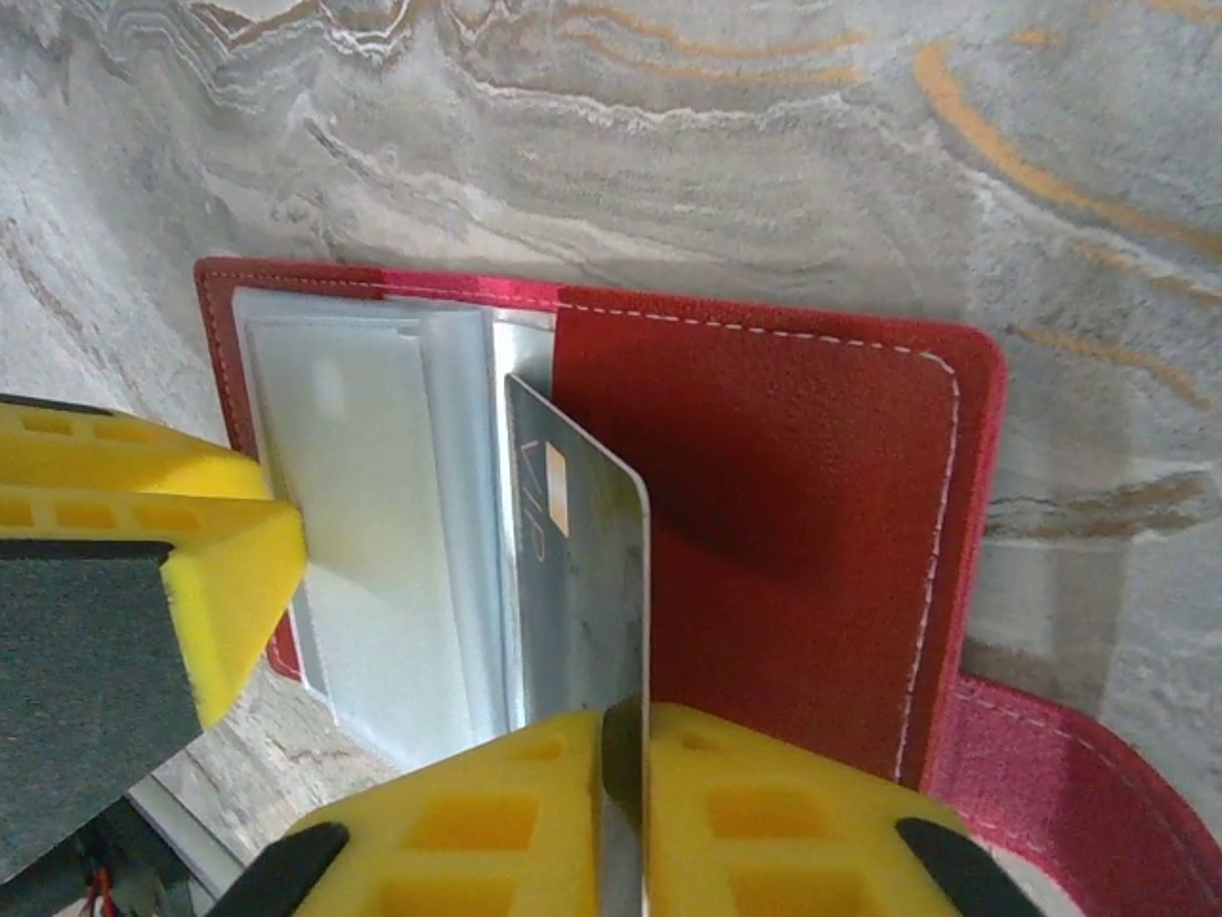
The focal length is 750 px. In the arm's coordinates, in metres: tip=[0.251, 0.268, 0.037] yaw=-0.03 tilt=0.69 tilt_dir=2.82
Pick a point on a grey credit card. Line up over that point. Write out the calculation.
Grey credit card: pixel (579, 501)
Where the gripper would land: (701, 678)
Offset right in the image ≈ -0.011 m
Offset up in the image ≈ 0.028 m
Image right, in the arm's axes = (cos(yaw), sin(yaw)) = (cos(-0.03), sin(-0.03)) = (1.000, -0.030)
Image up, in the arm's axes = (-sin(yaw), cos(yaw)) = (0.030, 1.000)
Move = offset right · image right + offset up · image up = -0.011 · (1.000, -0.030) + 0.028 · (0.030, 1.000) = (-0.010, 0.028) m
Target = tip + move = (0.251, 0.268) + (-0.010, 0.028) = (0.241, 0.296) m
Length of the move = √((-0.010)² + 0.028²) = 0.030 m
Lined up before moving (within 0.02 m)? 0.030 ≥ 0.02, so no
